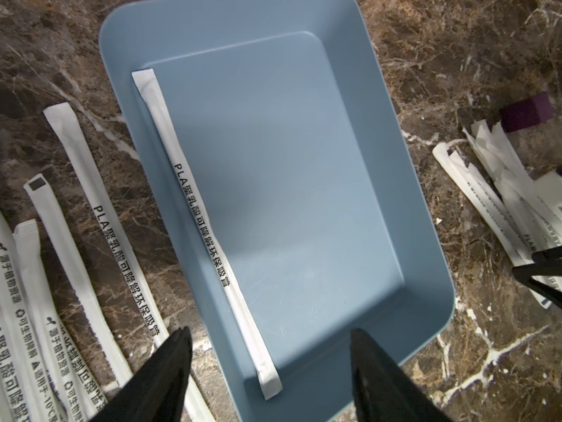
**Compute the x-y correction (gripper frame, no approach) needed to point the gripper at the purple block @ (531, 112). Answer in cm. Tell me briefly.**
You'd move 29.9 cm right and 5.5 cm up.

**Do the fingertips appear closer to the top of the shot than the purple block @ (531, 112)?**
No.

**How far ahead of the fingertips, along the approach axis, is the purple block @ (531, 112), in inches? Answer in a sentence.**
The forward offset of the purple block @ (531, 112) from the gripper's fingertips along the approach axis is 8.5 in.

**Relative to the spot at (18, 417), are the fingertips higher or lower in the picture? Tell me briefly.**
The fingertips are higher in the picture.

